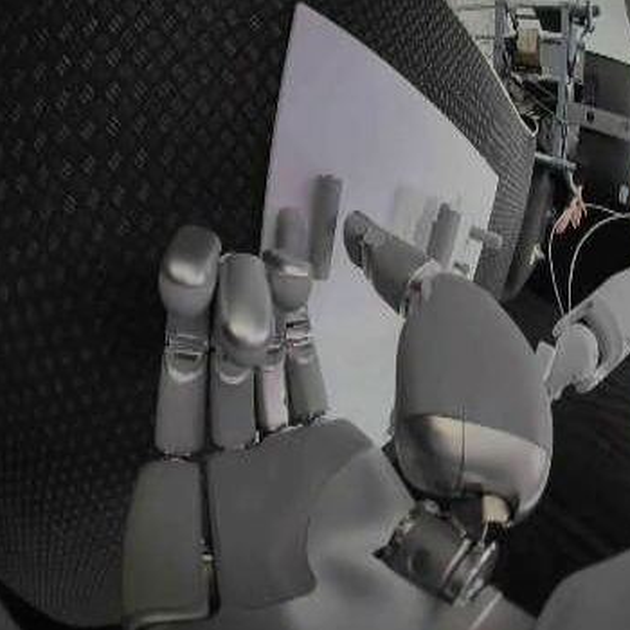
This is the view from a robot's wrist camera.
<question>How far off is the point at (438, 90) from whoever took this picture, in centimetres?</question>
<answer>About 16.3 cm</answer>
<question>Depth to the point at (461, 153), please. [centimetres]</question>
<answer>About 21.3 cm</answer>
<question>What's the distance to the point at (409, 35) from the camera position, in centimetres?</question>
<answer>About 12.5 cm</answer>
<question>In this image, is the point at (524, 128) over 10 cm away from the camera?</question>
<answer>Yes</answer>
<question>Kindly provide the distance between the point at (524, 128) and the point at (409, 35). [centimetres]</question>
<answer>About 47.1 cm</answer>
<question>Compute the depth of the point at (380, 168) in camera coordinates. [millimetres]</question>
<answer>About 158 mm</answer>
